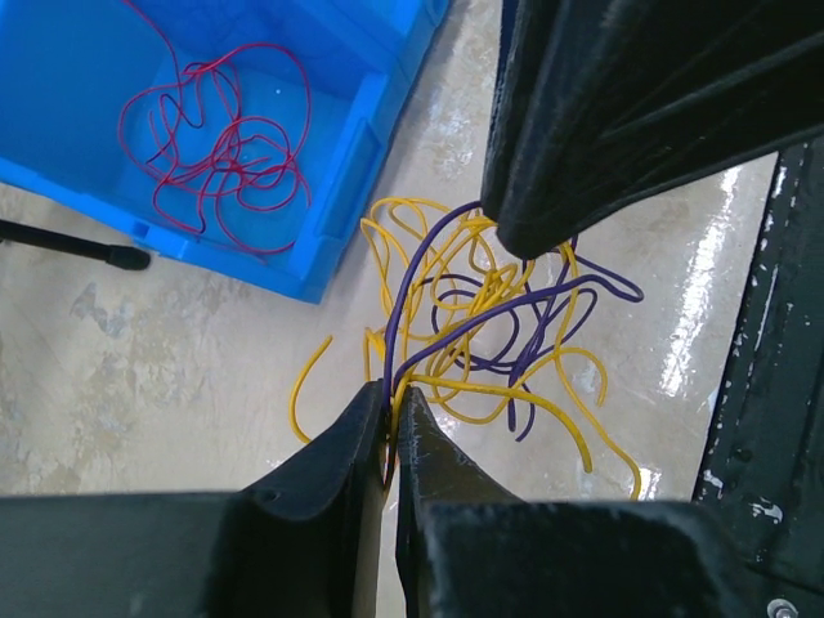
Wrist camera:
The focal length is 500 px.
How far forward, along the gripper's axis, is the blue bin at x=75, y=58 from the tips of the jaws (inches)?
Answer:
approximately 11.1 in
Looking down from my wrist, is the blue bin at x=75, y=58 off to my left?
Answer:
yep
